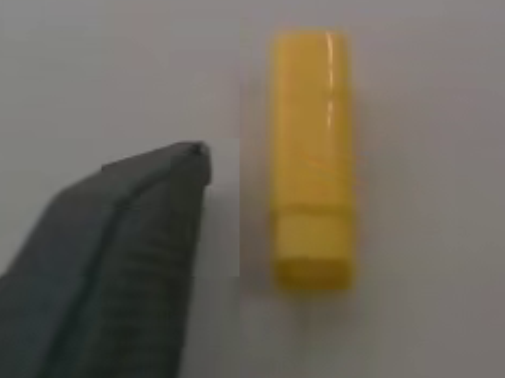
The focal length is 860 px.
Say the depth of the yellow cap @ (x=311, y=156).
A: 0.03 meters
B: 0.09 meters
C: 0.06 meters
B

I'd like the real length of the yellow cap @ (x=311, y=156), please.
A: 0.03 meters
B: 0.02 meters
A

